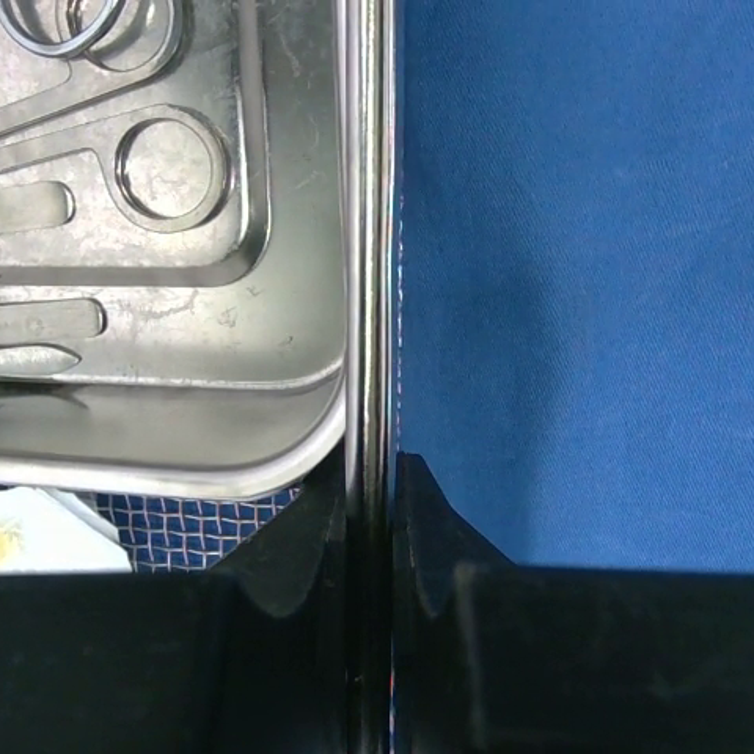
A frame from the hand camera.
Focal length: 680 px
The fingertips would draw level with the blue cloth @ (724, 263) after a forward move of 0.023 m.
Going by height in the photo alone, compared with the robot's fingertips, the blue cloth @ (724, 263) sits higher.
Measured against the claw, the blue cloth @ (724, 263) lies right.
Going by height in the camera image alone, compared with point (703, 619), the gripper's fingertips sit higher.
